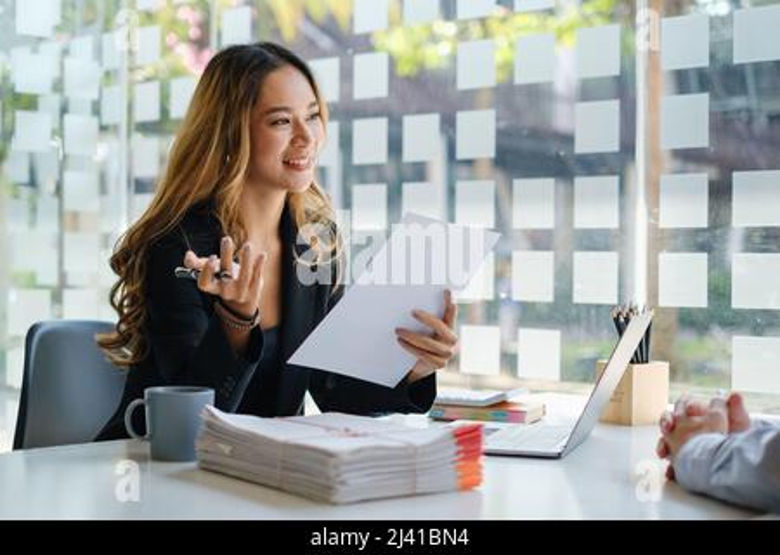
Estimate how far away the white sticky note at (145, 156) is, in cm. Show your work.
Endpoints: (145, 136), (145, 178)
Actual span ~ 17.5 cm
Apparent span = 178 - 136 = 42 px
Focal length ~ 960 px
Depth = focal length * actual span / apparent span = 960 * 17.5 / 42 = 400.0 cm
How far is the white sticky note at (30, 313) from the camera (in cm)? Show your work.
Endpoints: (23, 288), (23, 336)
Actual span ~ 19.8 cm
Apparent span = 336 - 288 = 48 px
Depth = focal length * actual span / apparent span = 960 * 19.8 / 48 = 396.0 cm
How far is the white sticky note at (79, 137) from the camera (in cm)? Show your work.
Endpoints: (81, 114), (81, 155)
Actual span ~ 17.2 cm
Apparent span = 155 - 114 = 41 px
Depth = focal length * actual span / apparent span = 960 * 17.2 / 41 = 402.7 cm
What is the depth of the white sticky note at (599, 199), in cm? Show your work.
Endpoints: (596, 176), (596, 228)
Actual span ~ 15.9 cm
Apparent span = 228 - 176 = 52 px
Depth = focal length * actual span / apparent span = 960 * 15.9 / 52 = 293.5 cm
